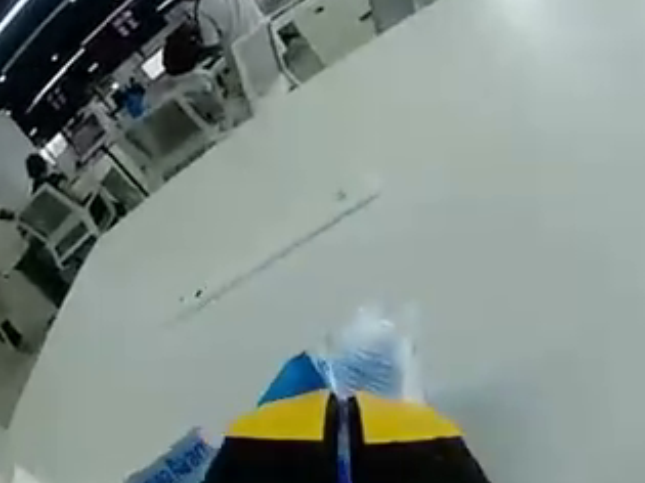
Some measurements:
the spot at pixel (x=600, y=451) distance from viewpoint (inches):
6
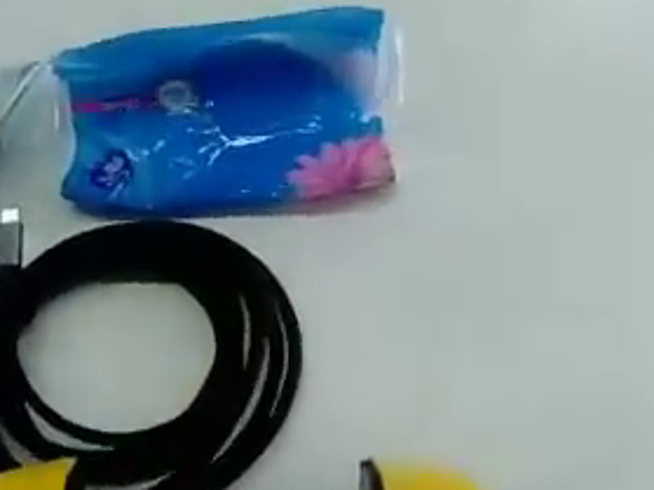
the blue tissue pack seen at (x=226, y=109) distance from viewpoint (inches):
7
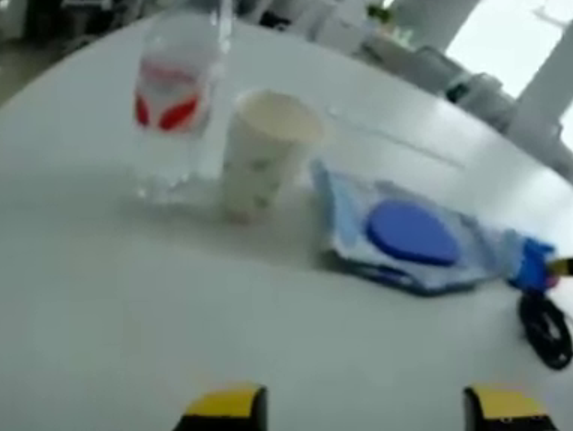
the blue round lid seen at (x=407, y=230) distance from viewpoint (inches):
11
